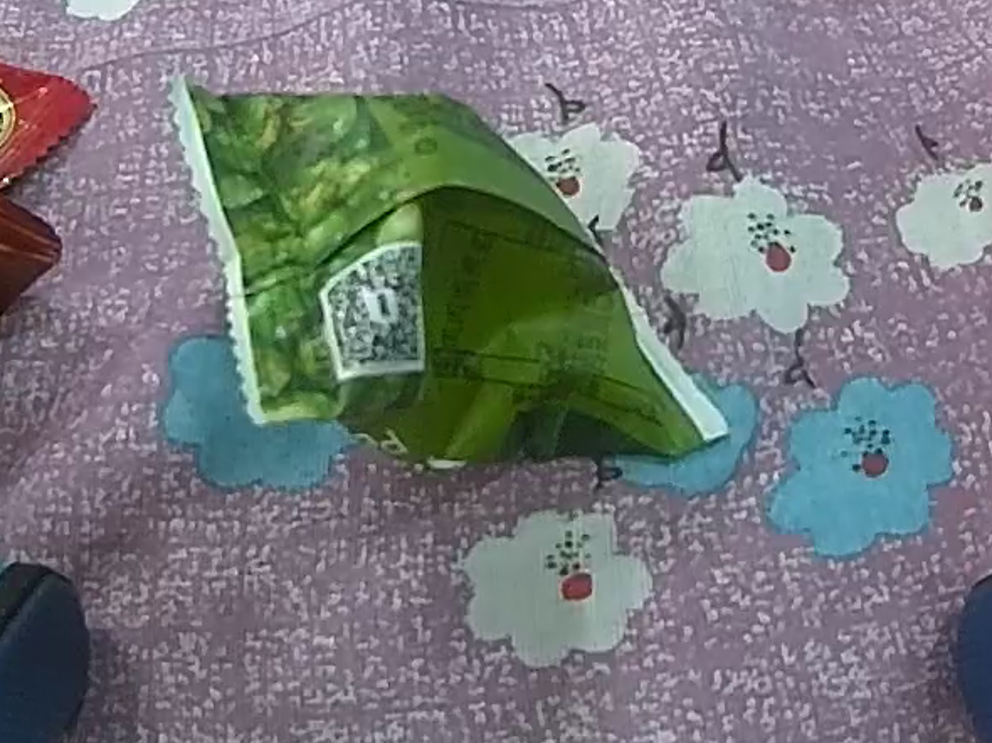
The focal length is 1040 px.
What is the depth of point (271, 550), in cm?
11.6
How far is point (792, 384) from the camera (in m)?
0.128
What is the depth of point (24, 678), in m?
0.090
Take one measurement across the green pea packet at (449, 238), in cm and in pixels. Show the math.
Physical size ≈ 4.0 cm
Edge pixels: (436, 465), (458, 102)
Size in pixels = √((458 - 436)² + (465 - 102)²) = 364 px
